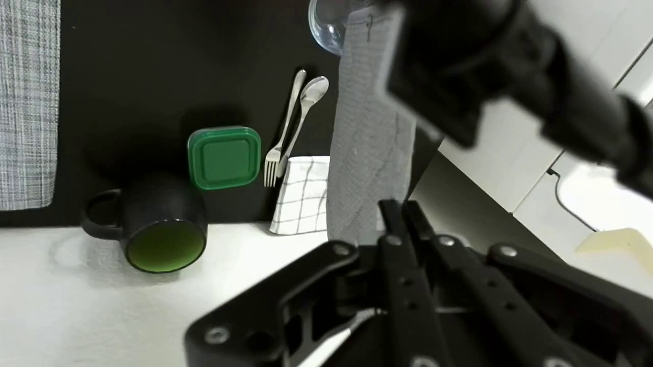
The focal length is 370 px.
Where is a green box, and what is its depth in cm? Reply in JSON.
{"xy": [224, 158], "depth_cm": 47.7}
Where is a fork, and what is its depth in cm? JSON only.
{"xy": [273, 157], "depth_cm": 54.7}
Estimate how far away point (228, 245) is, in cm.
56.5
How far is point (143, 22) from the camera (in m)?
0.375
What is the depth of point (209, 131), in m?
0.452
